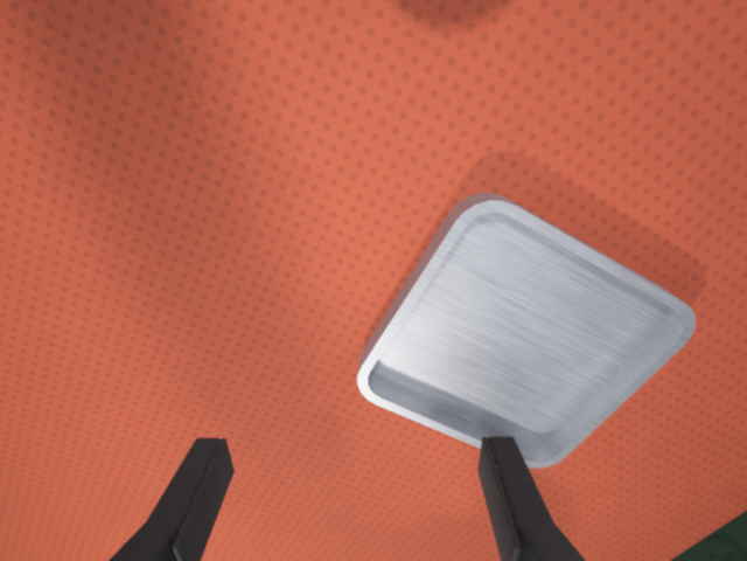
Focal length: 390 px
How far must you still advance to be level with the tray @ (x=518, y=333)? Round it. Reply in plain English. Approximately 0.12 m.
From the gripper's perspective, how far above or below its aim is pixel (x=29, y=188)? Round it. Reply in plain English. 0.06 m up relative to the gripper axis.
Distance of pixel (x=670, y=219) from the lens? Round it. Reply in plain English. The camera is 0.22 m from pixel (x=670, y=219).
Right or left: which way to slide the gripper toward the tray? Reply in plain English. From what I can see, right.
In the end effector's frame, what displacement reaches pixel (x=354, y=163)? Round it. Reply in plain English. To get to pixel (x=354, y=163): 0.01 m to the left, 0.08 m up and 0.13 m forward.
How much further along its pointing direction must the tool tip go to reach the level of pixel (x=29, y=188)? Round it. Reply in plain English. It's 0.13 m.
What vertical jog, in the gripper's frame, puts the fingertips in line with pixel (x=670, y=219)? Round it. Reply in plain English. Move 0.05 m up.
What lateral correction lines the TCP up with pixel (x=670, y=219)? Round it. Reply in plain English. It comes to 0.18 m to the right.
